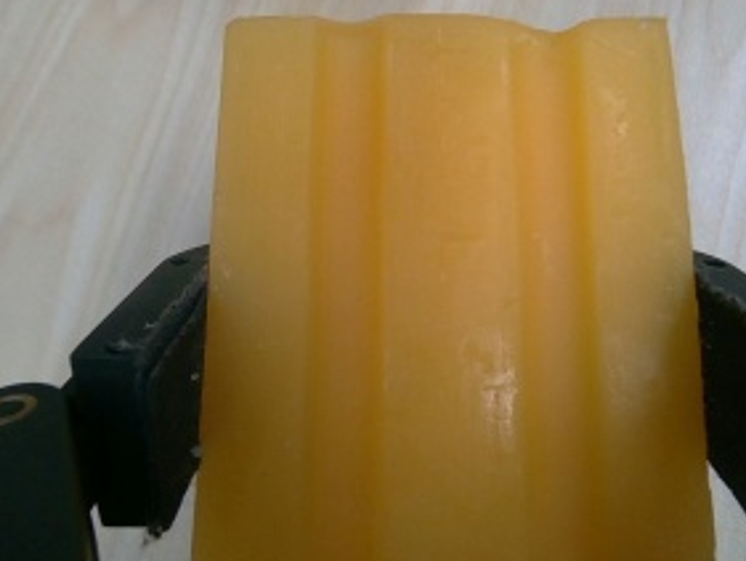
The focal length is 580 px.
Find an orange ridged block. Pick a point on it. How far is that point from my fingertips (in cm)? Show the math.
Where the fingertips would meet: at (437, 280), depth: about 11.4 cm
Orange ridged block: at (455, 416), depth: about 7.4 cm
Forward = object depth - fingertip depth = 7.4 - 11.4 = -4.0 cm
Right of the fingertips: about -0.1 cm
Down from the fingertips: about 1.5 cm
Straight-line distance = sqrt(forward^2 + right^2 + down^2) = sqrt((-4.0)^2 + (-0.1)^2 + 1.5^2) = 4.3 cm
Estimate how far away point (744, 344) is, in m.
0.073
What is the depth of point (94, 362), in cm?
6.4
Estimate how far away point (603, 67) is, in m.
0.082
